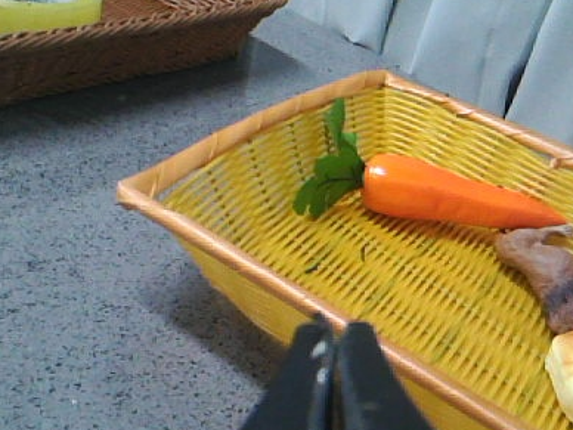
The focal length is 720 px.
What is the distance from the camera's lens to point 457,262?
459 millimetres

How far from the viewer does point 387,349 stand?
279 mm

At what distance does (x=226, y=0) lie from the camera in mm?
683

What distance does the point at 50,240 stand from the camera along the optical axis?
404mm

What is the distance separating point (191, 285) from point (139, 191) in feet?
0.238

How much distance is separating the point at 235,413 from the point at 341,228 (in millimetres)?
161

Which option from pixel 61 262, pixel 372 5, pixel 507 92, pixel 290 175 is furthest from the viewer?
pixel 372 5

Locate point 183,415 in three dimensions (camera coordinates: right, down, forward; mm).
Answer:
(-44, 87, 326)

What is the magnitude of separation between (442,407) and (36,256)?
22.7 centimetres

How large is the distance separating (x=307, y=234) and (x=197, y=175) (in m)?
0.093

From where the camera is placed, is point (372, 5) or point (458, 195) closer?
point (458, 195)

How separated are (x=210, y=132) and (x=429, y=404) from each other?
0.316 m

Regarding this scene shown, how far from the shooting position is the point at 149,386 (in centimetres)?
33.5

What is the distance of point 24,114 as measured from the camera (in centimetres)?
50.6

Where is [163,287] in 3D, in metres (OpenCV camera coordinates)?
(-0.065, 0.038, 0.391)

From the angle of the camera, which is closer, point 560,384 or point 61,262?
point 560,384

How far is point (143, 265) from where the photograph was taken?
40.3 centimetres

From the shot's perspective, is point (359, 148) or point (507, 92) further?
point (507, 92)

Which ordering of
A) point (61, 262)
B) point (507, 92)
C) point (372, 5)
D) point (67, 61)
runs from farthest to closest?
point (372, 5) > point (507, 92) > point (67, 61) > point (61, 262)

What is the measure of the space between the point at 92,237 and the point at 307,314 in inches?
6.35

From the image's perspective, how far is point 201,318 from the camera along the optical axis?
37.8 cm

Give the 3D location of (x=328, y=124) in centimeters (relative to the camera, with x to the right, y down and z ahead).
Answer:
(2.8, -6.0, 48.0)

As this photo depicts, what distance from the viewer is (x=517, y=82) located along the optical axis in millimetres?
678
